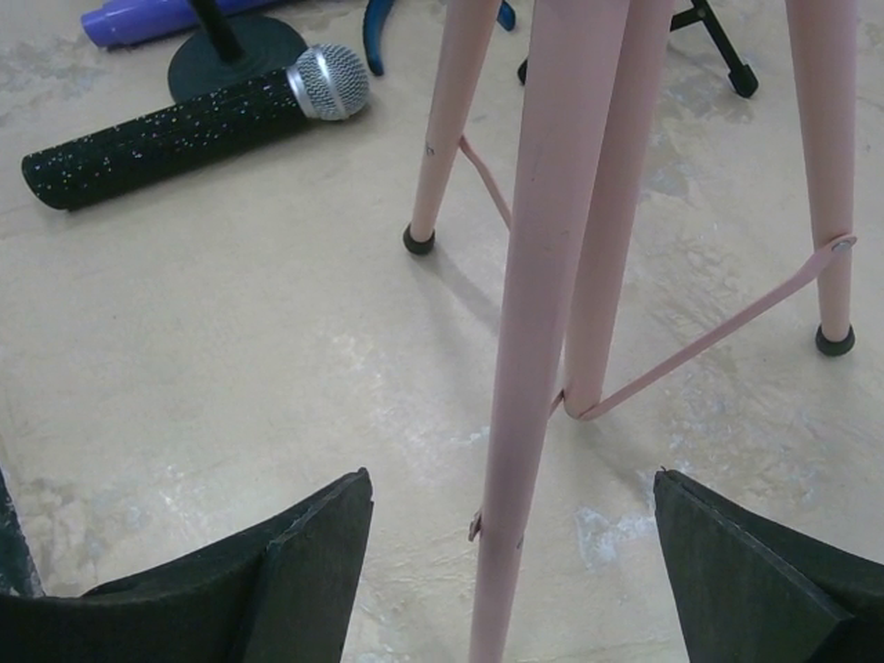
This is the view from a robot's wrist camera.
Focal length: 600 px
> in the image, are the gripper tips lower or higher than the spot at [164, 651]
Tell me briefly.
In the image, the gripper tips appear higher than the spot at [164, 651].
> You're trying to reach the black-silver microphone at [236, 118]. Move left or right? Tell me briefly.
To center on the black-silver microphone at [236, 118], the arm must translate left.
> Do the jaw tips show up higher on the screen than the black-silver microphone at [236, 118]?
No.
